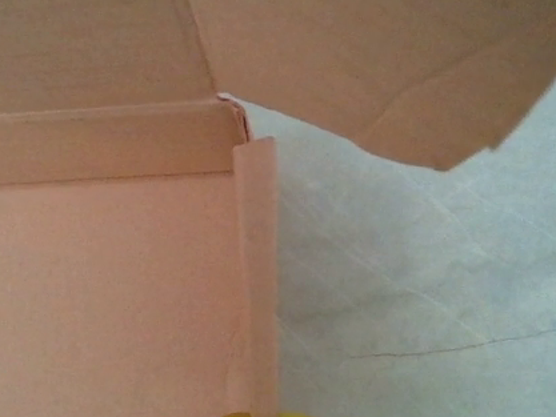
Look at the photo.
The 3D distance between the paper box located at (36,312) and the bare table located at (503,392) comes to 10.9 centimetres.
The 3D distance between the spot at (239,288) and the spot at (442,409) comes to 5.3 centimetres.
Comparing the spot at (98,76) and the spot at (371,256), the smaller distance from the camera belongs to the spot at (98,76).
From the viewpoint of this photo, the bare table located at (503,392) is 11.5 centimetres away.
